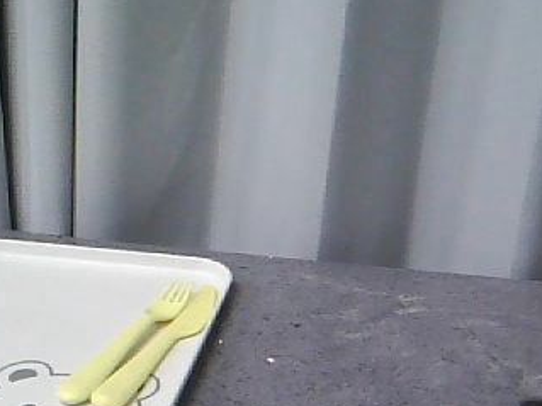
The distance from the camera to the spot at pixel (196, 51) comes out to 735mm.
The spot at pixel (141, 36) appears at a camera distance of 701mm.
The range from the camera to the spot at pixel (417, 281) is 693mm.
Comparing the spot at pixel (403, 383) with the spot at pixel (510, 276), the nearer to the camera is the spot at pixel (403, 383).
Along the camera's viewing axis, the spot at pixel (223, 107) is 749mm out.
